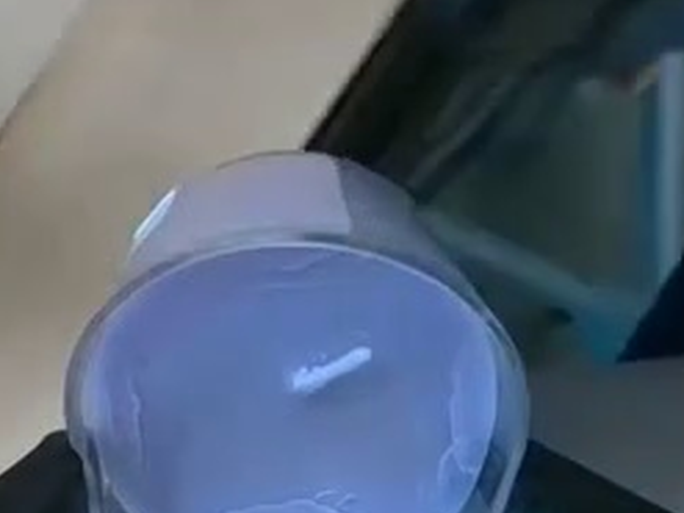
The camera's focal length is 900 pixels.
By my estimate, the candle at (297, 403) is 0.10 meters from the camera.
The 3D distance between the candle at (297, 403) and the spot at pixel (222, 115) comes to 0.10 meters.
The spot at pixel (78, 151) has a depth from the camera of 0.17 meters.
Between the spot at pixel (272, 189) and the spot at pixel (402, 267), the distance is 0.02 meters.
In camera coordinates, the spot at pixel (516, 128) has a depth of 0.16 meters.
The range from the camera to the spot at pixel (402, 267) is 0.09 meters.
The spot at pixel (222, 115) sits 0.18 meters from the camera.
